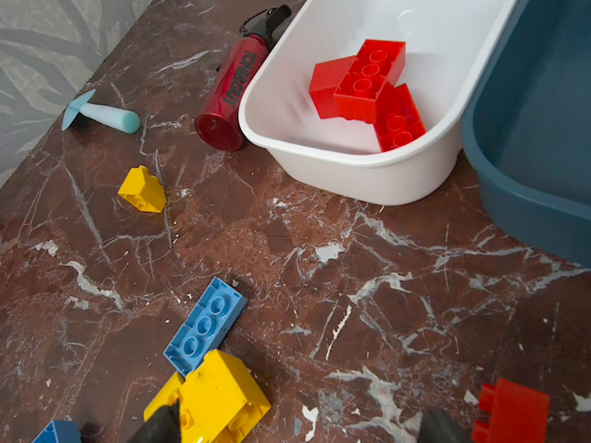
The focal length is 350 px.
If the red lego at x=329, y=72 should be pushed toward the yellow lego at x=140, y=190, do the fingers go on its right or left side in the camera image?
right

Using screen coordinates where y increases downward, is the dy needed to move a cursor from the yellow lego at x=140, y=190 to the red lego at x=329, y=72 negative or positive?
negative

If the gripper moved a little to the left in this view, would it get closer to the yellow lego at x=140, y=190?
yes

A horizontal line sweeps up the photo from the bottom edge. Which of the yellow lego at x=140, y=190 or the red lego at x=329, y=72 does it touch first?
the yellow lego

